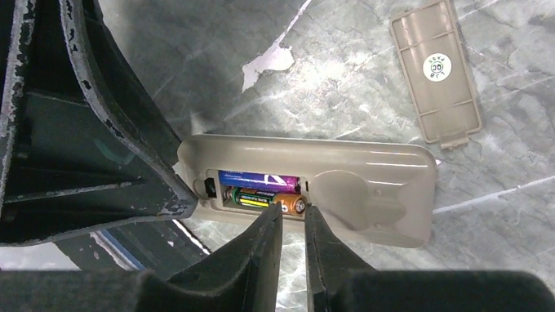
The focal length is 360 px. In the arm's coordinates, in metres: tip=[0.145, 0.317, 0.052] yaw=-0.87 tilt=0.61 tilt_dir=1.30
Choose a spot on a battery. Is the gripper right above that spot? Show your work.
Battery: pixel (278, 184)
Where the gripper would land: (310, 190)
Error right in the image ≈ -0.016 m
Error up in the image ≈ 0.002 m
Image right, in the arm's axes = (cos(yaw), sin(yaw)) = (cos(-0.87), sin(-0.87)) = (0.645, -0.764)
Image up, in the arm's axes = (-sin(yaw), cos(yaw)) = (0.764, 0.645)
Move = error right · image right + error up · image up = -0.016 · (0.645, -0.764) + 0.002 · (0.764, 0.645) = (-0.009, 0.014) m
New position = tip + move = (0.145, 0.317) + (-0.009, 0.014) = (0.136, 0.331) m
Distance to move = √((-0.009)² + 0.014²) = 0.017 m
Lined up (within 0.02 m)? 0.017 < 0.02, so yes
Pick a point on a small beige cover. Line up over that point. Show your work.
Small beige cover: pixel (423, 28)
Where the gripper would land: (310, 190)
Error right in the image ≈ 0.041 m
Error up in the image ≈ 0.072 m
Image right, in the arm's axes = (cos(yaw), sin(yaw)) = (cos(-0.87), sin(-0.87)) = (0.645, -0.764)
Image up, in the arm's axes = (-sin(yaw), cos(yaw)) = (0.764, 0.645)
Move = error right · image right + error up · image up = 0.041 · (0.645, -0.764) + 0.072 · (0.764, 0.645) = (0.081, 0.015) m
New position = tip + move = (0.145, 0.317) + (0.081, 0.015) = (0.226, 0.332) m
Distance to move = √(0.081² + 0.015²) = 0.082 m
Already lined up (within 0.02 m)? 0.082 ≥ 0.02, so no
